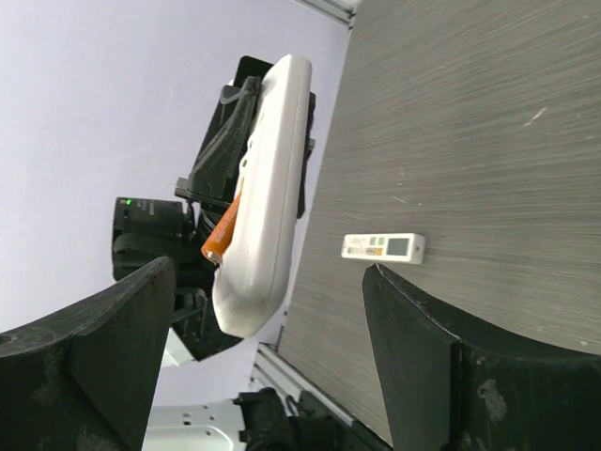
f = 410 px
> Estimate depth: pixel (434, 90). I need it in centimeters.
55
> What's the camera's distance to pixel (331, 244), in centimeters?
69
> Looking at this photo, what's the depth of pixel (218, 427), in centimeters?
45
